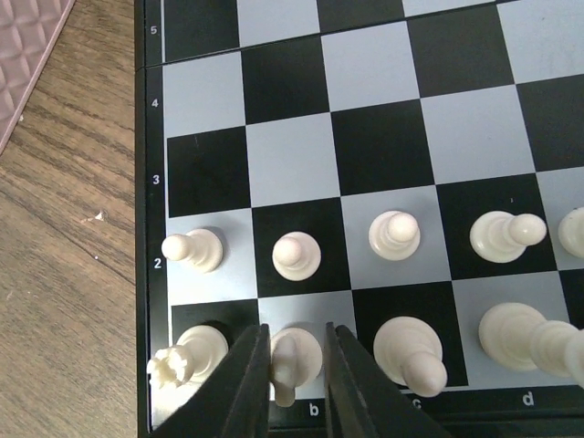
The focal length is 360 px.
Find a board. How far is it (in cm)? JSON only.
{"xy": [313, 118], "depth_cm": 12.8}
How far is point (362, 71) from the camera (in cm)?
12.8
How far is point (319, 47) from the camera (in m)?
0.132
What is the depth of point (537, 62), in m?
0.119
